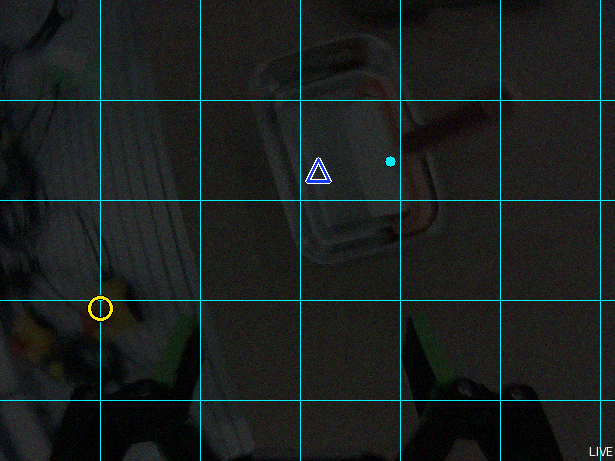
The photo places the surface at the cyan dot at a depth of 285 mm.
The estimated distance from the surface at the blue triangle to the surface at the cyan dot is 79 mm.
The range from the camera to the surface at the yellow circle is 471 mm.
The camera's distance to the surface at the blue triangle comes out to 341 mm.
